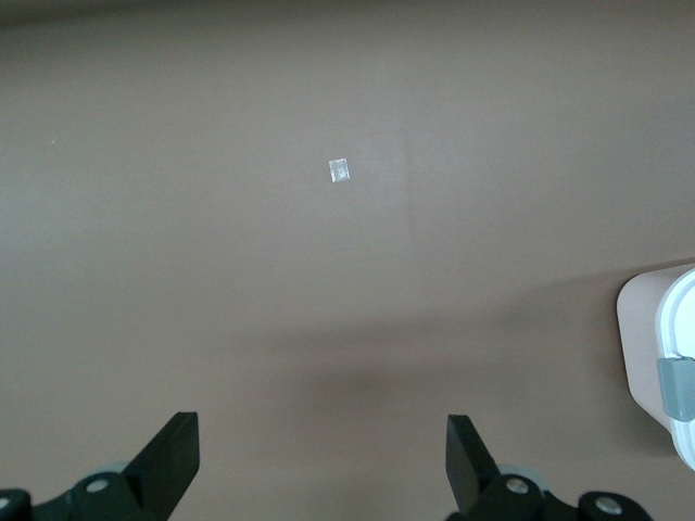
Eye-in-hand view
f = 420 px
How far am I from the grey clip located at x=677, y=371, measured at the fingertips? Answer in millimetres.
about 430 millimeters
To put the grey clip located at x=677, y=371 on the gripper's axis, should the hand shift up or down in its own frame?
down
